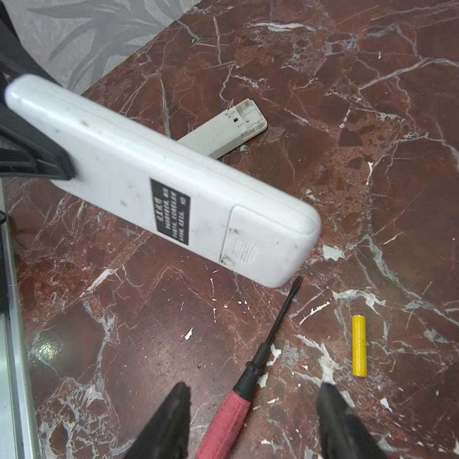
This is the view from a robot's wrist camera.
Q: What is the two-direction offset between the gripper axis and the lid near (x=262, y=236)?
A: Go 0.6 cm to the right and 4.1 cm up.
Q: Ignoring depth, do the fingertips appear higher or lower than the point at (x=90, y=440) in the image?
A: In the image, the fingertips appear higher than the point at (x=90, y=440).
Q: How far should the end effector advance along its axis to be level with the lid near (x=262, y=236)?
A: I'd say 3.4 cm.
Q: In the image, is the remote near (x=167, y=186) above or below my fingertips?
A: In the image, the remote near (x=167, y=186) is above the fingertips.
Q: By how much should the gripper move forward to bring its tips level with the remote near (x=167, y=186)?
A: 4.2 cm along the approach axis.
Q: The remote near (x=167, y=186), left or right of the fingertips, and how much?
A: Around 3.1 cm to the left.
